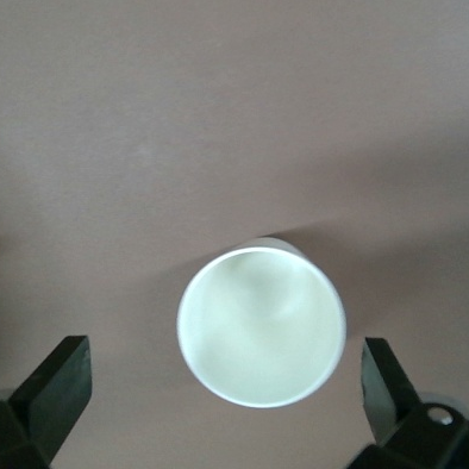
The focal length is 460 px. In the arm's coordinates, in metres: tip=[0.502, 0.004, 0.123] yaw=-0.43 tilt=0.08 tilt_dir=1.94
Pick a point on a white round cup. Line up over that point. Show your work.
White round cup: at (260, 314)
Going straight down, the gripper lands at: (250, 282)
Gap right in the picture: about 0.006 m
Gap up in the picture: about -0.019 m
Picture right, in the arm's axes = (cos(yaw), sin(yaw)) = (cos(-0.43), sin(-0.43)) = (0.909, -0.417)
Picture up, in the arm's axes = (-sin(yaw), cos(yaw)) = (0.417, 0.909)
Move = gap right * picture right + gap up * picture up = 0.006 * (0.909, -0.417) + (-0.019) * (0.417, 0.909) = (-0.002, -0.020) m
New position = tip + move = (0.502, 0.004) + (-0.002, -0.020) = (0.500, -0.016) m
Distance to move = sqrt((-0.002)^2 + (-0.020)^2) = 0.02010 m
Already lined up (within 0.02 m)? 0.02010 >= 0.02, so no
